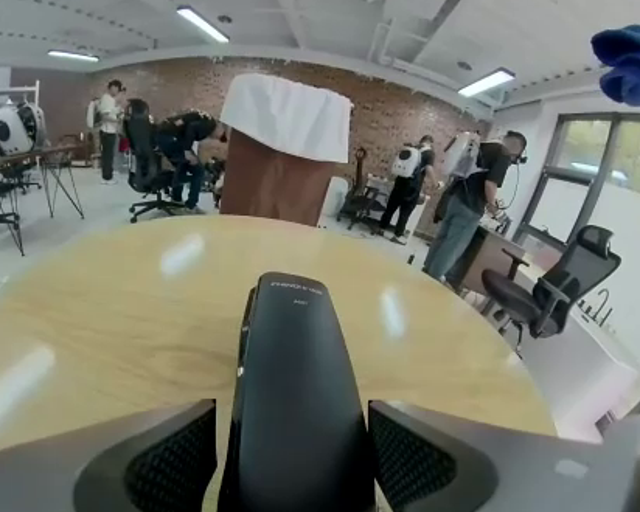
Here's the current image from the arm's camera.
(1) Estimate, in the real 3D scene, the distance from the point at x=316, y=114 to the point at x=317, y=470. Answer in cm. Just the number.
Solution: 86.3
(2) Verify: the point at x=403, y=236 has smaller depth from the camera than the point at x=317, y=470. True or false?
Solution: False
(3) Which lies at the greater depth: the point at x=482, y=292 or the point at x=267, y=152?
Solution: point at x=482, y=292
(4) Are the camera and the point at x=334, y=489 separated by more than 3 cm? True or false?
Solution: True
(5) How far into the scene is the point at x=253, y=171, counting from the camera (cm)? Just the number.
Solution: 79.7
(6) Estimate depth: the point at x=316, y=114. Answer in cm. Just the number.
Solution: 73.2
